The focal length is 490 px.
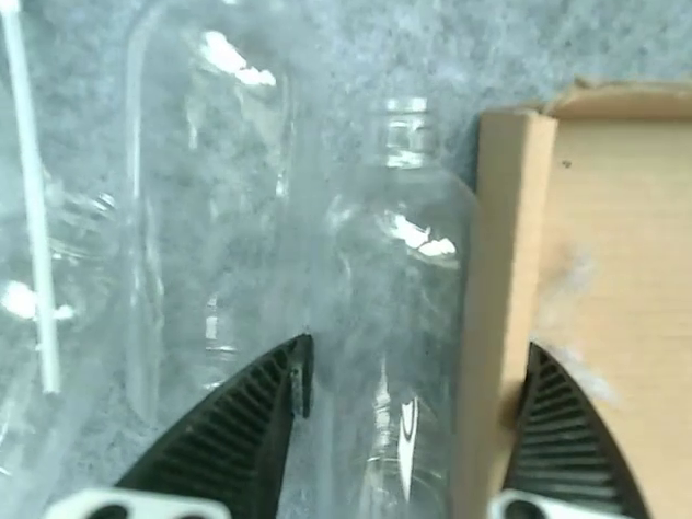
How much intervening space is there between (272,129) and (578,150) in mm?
80

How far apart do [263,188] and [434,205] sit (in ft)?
0.15

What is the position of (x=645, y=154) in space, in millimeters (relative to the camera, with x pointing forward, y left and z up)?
(128, -79, 28)

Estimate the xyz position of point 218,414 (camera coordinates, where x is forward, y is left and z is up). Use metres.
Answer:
(0.097, 0.025, -0.030)

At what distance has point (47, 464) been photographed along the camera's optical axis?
16.0 cm

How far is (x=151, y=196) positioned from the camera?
0.441ft

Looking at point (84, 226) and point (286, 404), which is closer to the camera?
point (286, 404)

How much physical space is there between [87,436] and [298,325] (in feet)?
0.25

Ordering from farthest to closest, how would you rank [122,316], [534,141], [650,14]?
[122,316], [650,14], [534,141]

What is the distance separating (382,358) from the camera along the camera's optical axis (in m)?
0.15

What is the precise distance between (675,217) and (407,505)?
120mm

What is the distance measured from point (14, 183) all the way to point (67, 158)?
1.6 cm

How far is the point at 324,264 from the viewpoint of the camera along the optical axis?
5.50 inches

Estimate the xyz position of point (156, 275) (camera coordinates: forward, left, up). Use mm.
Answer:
(141, 54, -4)

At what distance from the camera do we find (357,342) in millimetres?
147

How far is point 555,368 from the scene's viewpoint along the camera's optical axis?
4.32 inches

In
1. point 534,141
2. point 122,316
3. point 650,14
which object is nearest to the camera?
point 534,141

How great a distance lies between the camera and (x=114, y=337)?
147mm

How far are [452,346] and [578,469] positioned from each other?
0.07m

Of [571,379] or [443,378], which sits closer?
[571,379]

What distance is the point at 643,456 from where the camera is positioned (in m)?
0.14

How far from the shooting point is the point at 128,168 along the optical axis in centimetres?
13.2

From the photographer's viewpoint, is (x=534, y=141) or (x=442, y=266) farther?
(x=442, y=266)
